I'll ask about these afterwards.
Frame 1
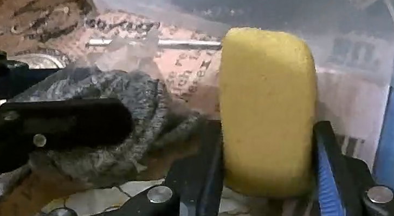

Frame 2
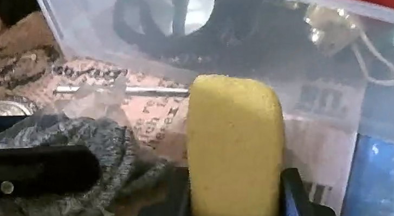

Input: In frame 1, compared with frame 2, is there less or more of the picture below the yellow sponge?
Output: More
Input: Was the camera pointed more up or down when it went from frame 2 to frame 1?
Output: Down
